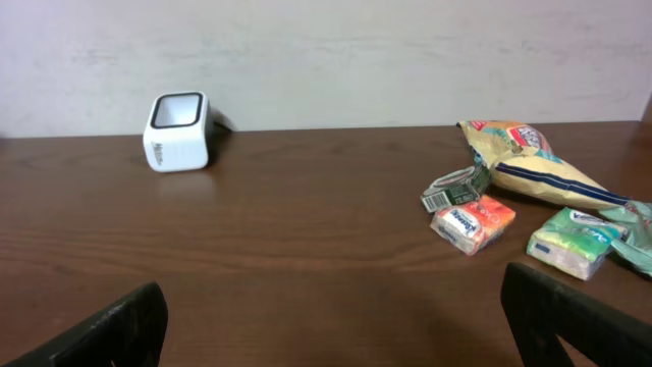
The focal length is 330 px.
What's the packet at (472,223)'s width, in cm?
It's about 4.4 cm across.
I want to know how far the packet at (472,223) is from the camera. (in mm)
Somewhere near 328 mm.
